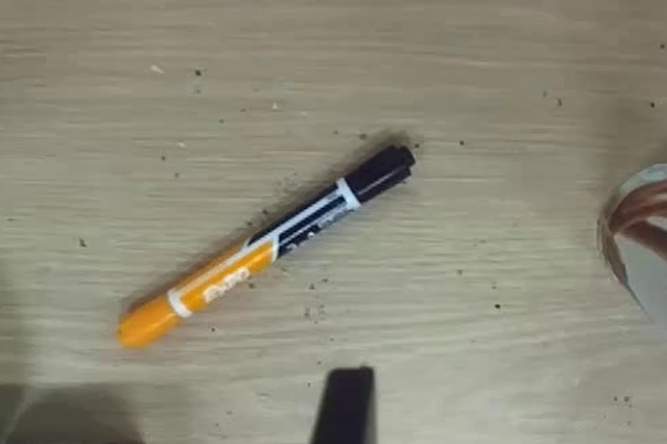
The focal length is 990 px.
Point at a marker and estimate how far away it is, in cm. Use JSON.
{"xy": [158, 316], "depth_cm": 44.9}
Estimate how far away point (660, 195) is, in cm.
42.0
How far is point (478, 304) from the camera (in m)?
0.477
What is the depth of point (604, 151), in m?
0.459
